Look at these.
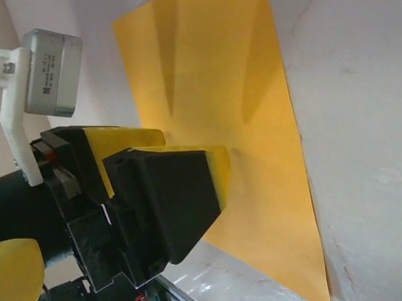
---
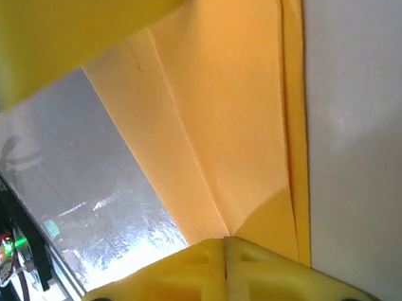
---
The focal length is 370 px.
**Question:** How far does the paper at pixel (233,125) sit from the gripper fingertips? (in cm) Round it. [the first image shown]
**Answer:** 14 cm

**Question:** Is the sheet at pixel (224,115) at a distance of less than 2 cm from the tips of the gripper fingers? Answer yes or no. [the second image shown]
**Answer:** no

